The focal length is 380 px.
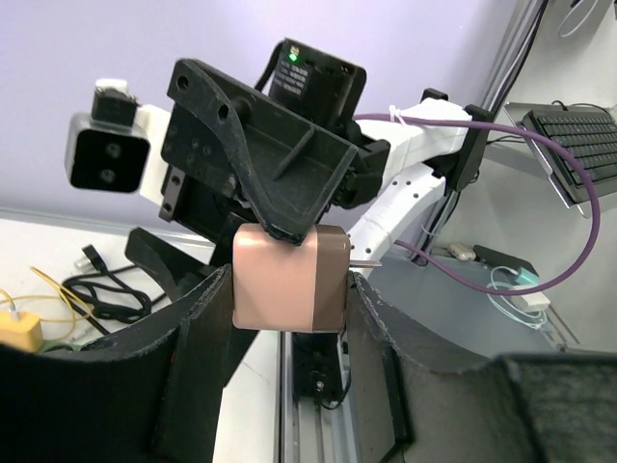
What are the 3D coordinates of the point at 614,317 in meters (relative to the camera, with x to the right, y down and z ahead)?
(0.899, 0.245, 1.092)

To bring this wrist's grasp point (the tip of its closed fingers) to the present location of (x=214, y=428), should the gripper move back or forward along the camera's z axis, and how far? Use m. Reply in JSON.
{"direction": "back", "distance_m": 0.035}

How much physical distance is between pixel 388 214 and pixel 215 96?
0.358 m

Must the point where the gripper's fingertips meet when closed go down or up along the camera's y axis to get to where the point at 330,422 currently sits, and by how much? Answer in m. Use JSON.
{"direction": "down", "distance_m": 0.228}

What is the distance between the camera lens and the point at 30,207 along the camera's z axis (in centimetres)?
75.2

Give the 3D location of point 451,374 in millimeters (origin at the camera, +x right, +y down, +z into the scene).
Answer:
(17, 16, 43)

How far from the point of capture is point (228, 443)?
44.0 centimetres

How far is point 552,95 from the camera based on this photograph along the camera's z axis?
0.764m

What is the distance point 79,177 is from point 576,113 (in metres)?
0.731

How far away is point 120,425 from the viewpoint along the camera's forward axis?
0.060m

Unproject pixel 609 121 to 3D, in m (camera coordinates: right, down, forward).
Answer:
(0.559, -0.208, 0.689)

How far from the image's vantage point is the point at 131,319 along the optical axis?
0.537 m

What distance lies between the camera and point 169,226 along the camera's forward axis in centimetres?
77.5

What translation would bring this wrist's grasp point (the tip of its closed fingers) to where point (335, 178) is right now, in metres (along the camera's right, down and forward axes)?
(0.019, -0.043, 0.023)

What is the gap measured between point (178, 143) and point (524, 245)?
0.993 metres

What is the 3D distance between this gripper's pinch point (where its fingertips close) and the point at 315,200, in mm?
34

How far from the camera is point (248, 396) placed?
494 mm

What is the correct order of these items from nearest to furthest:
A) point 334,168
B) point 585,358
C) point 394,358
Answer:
point 585,358 < point 394,358 < point 334,168

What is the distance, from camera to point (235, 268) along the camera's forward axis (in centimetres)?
14.3

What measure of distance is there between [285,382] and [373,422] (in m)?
0.460

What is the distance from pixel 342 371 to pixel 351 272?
1.446 feet

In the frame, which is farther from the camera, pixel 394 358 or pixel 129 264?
pixel 129 264

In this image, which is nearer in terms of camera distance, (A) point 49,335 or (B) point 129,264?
(A) point 49,335

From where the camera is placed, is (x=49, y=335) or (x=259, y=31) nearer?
(x=49, y=335)

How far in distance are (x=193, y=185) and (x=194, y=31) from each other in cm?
46.5

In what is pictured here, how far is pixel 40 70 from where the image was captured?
0.609 meters

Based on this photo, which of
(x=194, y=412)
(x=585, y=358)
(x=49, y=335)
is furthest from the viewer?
(x=49, y=335)
